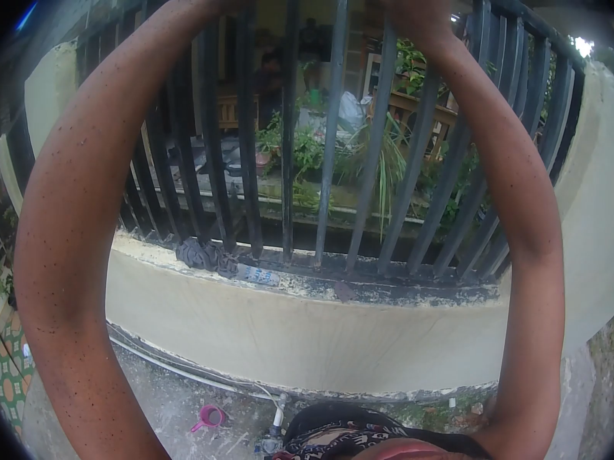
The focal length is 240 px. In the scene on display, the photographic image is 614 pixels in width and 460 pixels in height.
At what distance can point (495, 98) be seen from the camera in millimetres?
149

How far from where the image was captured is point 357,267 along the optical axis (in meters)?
0.465

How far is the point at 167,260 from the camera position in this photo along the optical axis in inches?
19.55

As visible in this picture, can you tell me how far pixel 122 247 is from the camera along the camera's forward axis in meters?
0.497

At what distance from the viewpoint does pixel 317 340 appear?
557 millimetres

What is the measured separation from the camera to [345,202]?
5.108 ft

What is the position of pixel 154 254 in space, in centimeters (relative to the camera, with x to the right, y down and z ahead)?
(-38.4, 5.9, 50.4)

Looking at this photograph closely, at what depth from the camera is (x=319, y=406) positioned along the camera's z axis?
490mm

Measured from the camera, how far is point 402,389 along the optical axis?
0.908m

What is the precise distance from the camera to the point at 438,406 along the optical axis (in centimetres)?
102.3

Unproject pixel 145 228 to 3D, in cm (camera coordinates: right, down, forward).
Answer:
(-42.3, -0.5, 51.2)

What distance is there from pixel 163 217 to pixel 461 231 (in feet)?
2.101

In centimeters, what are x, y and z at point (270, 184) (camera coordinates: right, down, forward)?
(-26.0, -32.6, 165.6)
